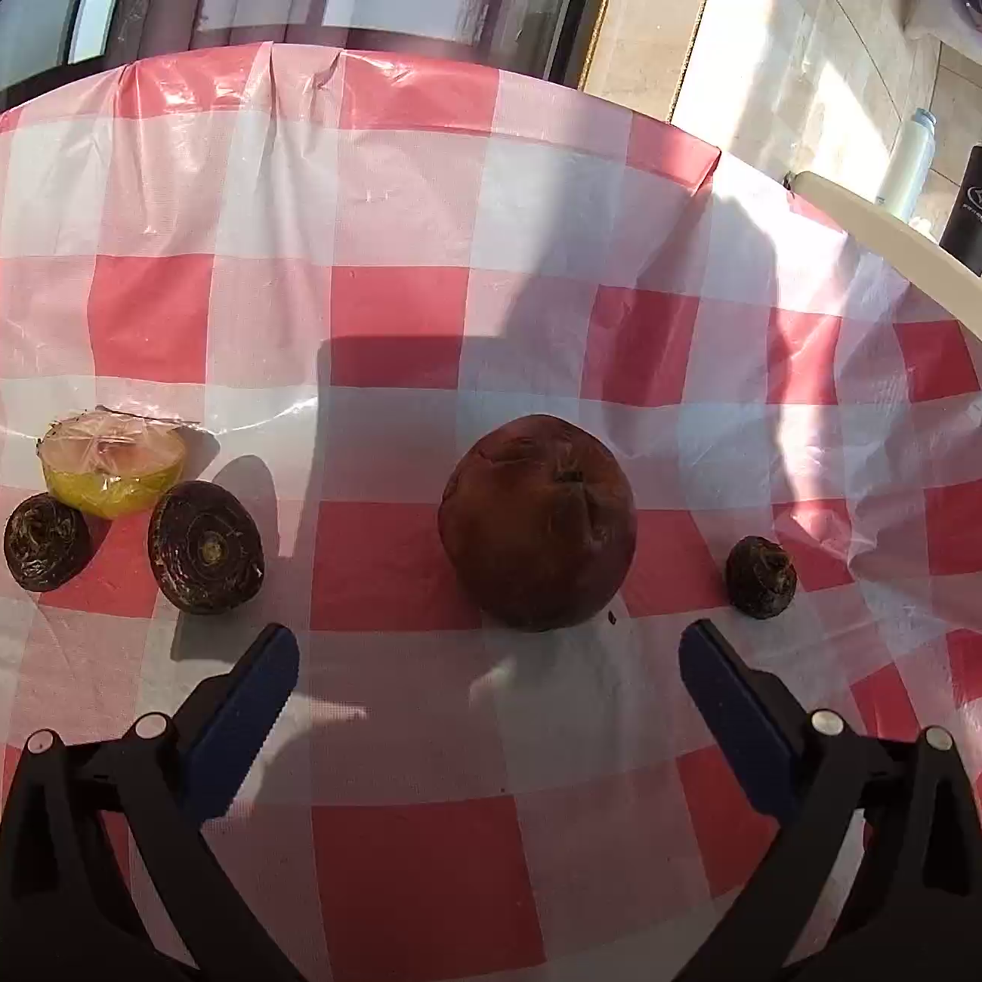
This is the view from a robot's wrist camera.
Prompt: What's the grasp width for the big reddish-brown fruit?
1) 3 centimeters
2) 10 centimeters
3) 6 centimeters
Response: 3

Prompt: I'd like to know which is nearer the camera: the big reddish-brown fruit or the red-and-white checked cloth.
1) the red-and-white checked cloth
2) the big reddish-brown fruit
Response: 2

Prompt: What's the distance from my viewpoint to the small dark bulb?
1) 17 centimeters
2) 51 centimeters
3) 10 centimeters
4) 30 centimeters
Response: 1

